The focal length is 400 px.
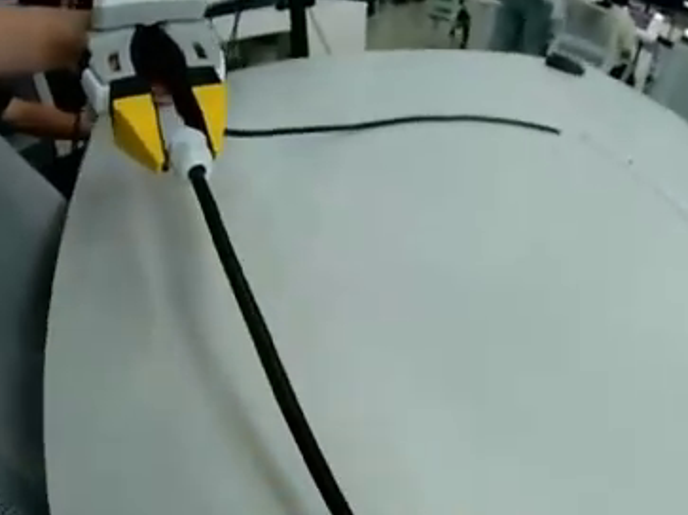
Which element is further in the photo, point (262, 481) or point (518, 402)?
point (518, 402)

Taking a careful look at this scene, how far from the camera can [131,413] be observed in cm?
16.5

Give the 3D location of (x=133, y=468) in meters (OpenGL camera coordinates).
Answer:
(-0.096, -0.090, -0.144)

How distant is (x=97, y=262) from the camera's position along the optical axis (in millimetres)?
256

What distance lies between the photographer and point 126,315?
0.705 ft

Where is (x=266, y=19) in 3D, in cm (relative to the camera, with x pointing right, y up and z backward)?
(-40.0, 127.9, -182.9)

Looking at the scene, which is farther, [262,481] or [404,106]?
[404,106]

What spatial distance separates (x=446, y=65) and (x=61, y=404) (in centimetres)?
74.7

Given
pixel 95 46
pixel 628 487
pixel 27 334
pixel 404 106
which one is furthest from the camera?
pixel 404 106

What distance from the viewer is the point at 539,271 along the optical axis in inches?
9.53

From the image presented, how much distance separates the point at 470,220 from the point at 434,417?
0.527 ft

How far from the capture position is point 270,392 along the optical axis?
0.176 m

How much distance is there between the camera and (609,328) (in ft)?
0.675

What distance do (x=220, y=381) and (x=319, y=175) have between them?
0.654 feet

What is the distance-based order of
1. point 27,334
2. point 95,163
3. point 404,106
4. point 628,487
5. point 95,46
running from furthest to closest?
point 404,106 > point 95,163 > point 27,334 > point 95,46 > point 628,487

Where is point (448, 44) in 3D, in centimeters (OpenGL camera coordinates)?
(109.5, 239.3, -386.9)

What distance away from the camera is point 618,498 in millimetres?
127

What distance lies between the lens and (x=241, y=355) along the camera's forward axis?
0.632 feet

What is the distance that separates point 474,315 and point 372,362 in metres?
0.066

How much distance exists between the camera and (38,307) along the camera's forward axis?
0.824 ft

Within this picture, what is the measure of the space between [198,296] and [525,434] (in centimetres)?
19.2

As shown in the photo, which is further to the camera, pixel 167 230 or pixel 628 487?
pixel 167 230

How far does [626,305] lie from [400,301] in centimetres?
15.8
